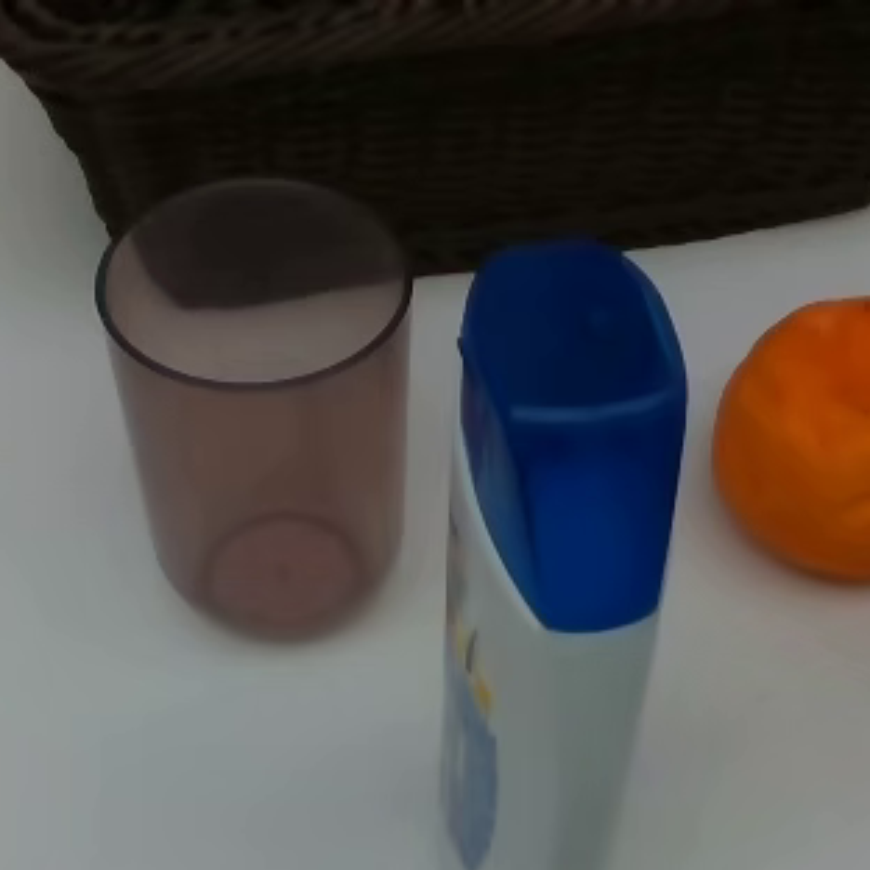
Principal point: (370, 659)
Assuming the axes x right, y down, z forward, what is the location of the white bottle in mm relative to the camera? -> (30, -32, 255)
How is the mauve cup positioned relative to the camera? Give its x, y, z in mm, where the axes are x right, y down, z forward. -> (-29, -87, 409)
